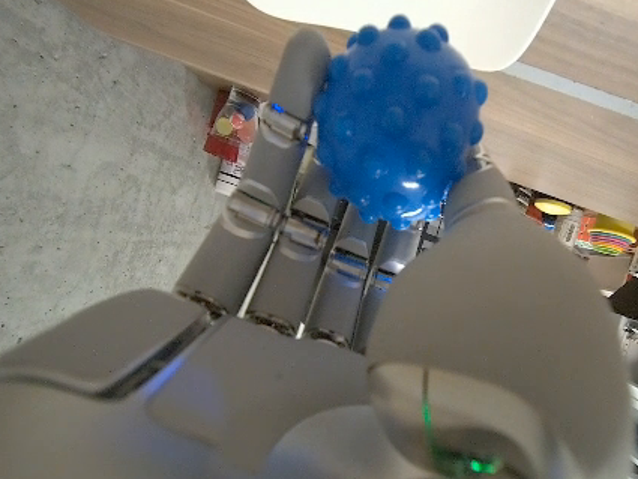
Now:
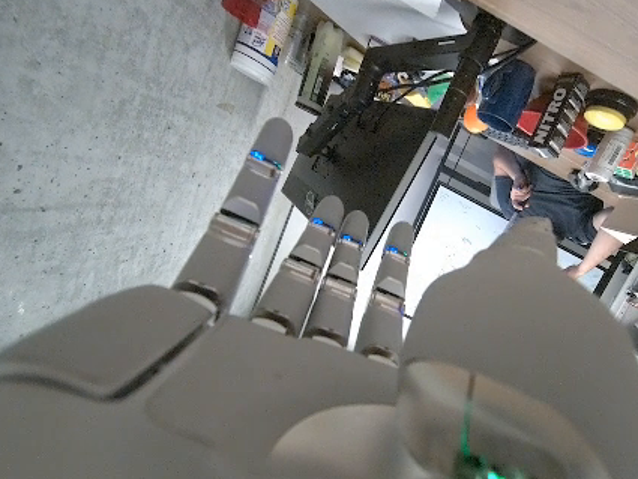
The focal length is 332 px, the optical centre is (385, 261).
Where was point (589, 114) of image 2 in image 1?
[538, 205]
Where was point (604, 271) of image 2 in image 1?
hidden
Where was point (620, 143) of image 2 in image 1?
[573, 222]
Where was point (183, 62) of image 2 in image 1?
[171, 203]
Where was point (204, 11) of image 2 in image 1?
[188, 157]
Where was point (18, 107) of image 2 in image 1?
[19, 288]
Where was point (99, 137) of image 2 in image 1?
[94, 290]
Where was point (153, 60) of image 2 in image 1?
[143, 211]
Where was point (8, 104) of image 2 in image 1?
[10, 289]
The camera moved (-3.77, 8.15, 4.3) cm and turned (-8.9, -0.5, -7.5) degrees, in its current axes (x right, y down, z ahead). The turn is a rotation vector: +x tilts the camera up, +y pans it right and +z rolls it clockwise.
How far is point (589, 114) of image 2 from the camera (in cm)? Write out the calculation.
Match in image 1: (538, 205)
Lens distortion: small, but non-square pixels can throw off triangulation
Depth ≈ 61.0 cm
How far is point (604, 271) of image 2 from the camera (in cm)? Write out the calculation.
Match in image 1: hidden, so can't triangulate
Depth ≈ 212.7 cm
